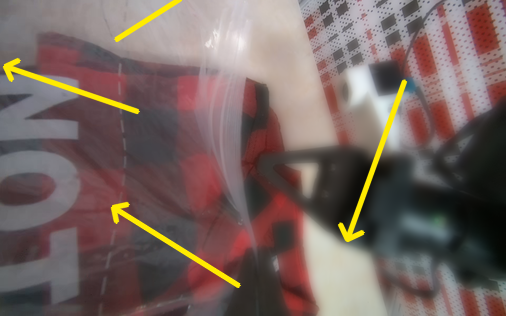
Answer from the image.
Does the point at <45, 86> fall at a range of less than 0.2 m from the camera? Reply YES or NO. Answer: YES.
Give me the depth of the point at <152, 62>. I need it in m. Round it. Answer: It's 0.15 m away.
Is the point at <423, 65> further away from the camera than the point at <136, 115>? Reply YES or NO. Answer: YES.
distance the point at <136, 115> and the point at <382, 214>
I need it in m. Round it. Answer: It comes to 0.18 m.
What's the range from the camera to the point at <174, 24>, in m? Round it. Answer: I'd estimate 0.18 m.
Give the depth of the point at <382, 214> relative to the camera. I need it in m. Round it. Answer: 0.11 m, roughly.
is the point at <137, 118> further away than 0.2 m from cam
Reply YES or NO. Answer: NO.
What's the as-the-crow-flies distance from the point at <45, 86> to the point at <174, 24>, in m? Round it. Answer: They're about 0.12 m apart.
